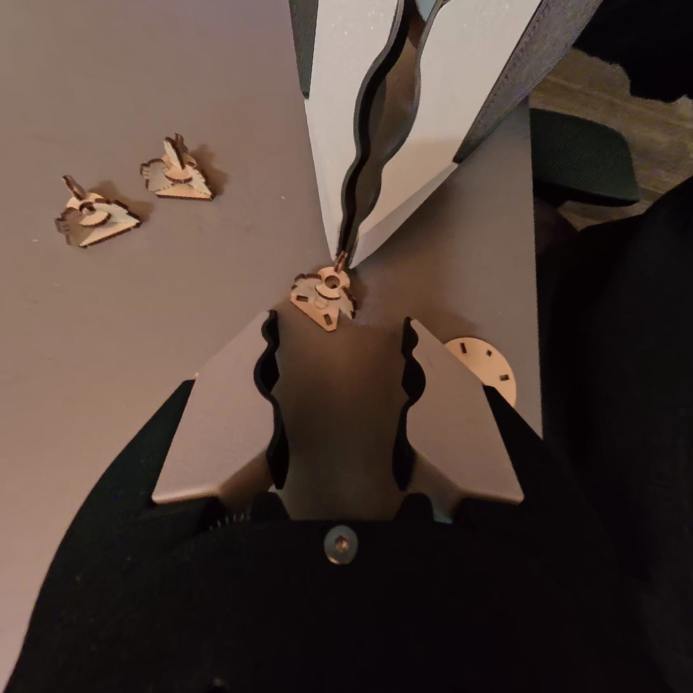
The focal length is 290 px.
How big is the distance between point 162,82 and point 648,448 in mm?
333

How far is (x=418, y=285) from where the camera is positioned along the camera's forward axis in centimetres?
17.3

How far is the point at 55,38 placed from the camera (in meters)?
0.165

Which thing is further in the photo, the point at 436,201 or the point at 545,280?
the point at 545,280

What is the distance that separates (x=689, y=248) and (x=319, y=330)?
0.672 ft

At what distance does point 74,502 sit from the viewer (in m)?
0.119

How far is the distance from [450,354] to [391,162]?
2.97 inches

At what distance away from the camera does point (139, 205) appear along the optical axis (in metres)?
0.153

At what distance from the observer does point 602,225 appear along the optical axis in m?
0.242

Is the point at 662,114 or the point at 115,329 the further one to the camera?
the point at 662,114

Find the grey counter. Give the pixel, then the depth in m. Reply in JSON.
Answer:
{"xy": [112, 337], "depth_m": 0.136}

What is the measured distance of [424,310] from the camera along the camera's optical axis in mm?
170

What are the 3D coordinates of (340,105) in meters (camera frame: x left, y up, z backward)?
(0.002, 0.086, -0.104)

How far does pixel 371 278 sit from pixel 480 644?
0.496 feet

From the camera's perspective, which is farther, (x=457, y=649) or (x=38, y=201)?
(x=38, y=201)

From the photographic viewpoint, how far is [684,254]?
15.9 cm

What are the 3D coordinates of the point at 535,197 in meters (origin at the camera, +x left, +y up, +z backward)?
(-0.194, 0.153, -0.297)

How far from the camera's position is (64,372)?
12.9 cm
